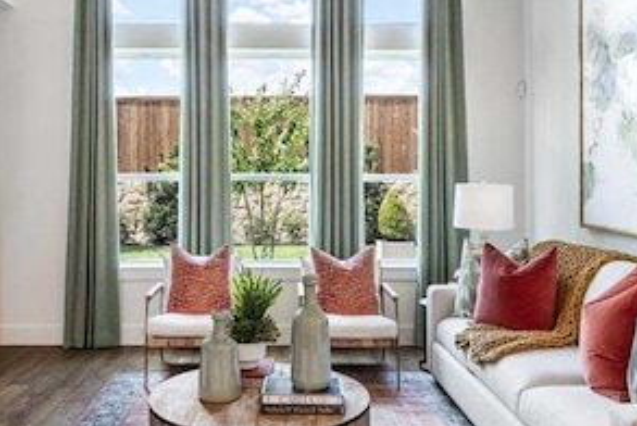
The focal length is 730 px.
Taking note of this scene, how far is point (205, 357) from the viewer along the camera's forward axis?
2999mm

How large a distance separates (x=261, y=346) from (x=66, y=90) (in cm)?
317

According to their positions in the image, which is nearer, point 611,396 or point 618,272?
point 611,396

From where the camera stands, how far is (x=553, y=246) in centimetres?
456

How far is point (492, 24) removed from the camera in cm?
582

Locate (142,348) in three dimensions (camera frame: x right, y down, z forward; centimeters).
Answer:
(-135, 103, 554)

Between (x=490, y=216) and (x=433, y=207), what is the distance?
3.13ft

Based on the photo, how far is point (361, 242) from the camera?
564cm

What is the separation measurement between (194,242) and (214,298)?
26.1 inches

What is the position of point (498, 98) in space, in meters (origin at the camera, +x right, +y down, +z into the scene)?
(1.43, -0.92, 5.85)

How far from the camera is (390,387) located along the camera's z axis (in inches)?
183

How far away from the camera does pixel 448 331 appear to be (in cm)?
443

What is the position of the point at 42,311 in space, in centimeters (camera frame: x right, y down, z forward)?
(-217, 77, 563)

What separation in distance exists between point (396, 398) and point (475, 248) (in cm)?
107

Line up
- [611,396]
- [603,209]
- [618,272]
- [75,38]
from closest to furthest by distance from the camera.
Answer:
[611,396]
[618,272]
[603,209]
[75,38]

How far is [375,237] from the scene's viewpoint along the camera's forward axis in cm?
588

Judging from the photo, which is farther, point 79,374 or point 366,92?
point 366,92

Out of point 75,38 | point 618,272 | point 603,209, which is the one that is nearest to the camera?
point 618,272

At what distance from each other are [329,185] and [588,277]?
86.1 inches

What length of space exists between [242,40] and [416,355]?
277 cm

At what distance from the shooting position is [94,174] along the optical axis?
5.46 metres

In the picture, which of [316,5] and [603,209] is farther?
[316,5]

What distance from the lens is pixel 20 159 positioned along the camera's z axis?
5545 mm
